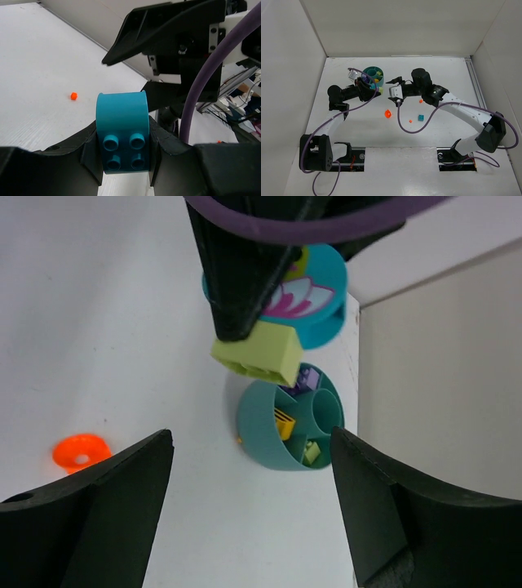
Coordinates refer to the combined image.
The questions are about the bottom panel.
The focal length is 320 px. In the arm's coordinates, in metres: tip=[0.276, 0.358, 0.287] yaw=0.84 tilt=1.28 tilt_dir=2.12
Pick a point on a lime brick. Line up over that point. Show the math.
Lime brick: at (258, 355)
Spot straight below the gripper: (85, 467)
Offset right in the image ~ -0.021 m, ignoring height (the point only appears right of the landing spot because of the viewpoint)
Offset up in the image ~ 0.026 m
Image right, in the arm's axes = (cos(yaw), sin(yaw)) = (cos(0.84), sin(0.84)) = (0.667, 0.745)
Image up, in the arm's axes = (-sin(yaw), cos(yaw)) = (-0.745, 0.667)
Move = offset right * image right + offset up * image up = -0.021 * (0.667, 0.745) + 0.026 * (-0.745, 0.667) = (-0.033, 0.002) m
Target = tip + move = (0.276, 0.358) + (-0.033, 0.002) = (0.243, 0.360) m
Distance to move = sqrt((-0.033)**2 + 0.002**2) = 0.033 m
Lined up before moving (within 0.02 m)? 0.033 >= 0.02, so no
